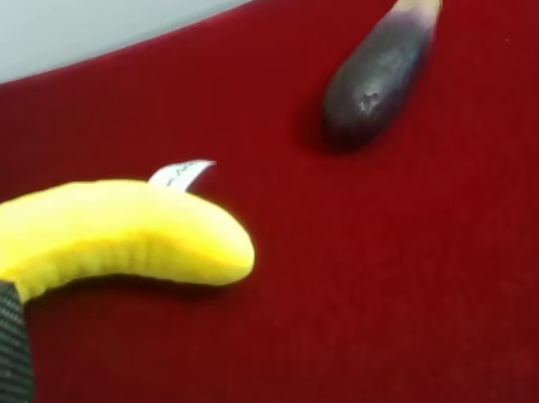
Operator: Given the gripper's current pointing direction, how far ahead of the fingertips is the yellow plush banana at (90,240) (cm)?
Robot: 22.0 cm
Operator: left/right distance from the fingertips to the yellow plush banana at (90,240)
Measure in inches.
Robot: left: 4.3 in
